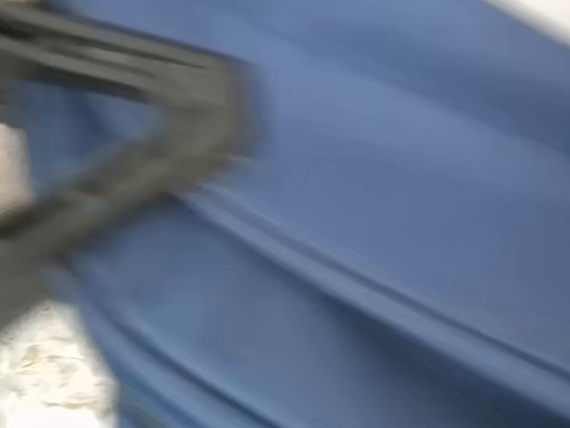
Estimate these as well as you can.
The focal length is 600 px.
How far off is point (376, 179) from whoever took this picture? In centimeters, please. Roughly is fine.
9
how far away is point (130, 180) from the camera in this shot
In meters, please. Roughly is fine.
0.10
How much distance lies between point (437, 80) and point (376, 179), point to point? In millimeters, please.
16
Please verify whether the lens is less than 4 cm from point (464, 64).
No.
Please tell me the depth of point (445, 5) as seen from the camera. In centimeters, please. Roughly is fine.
9
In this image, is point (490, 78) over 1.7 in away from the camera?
Yes.
